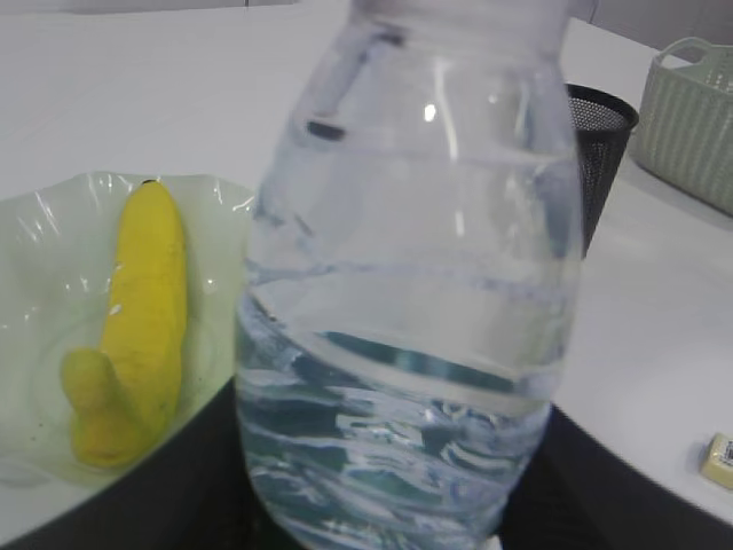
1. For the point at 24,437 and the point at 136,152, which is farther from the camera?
point at 136,152
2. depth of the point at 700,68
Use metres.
0.547
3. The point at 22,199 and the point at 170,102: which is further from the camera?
point at 170,102
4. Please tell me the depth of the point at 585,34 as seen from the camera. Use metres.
0.886
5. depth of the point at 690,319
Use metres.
0.361
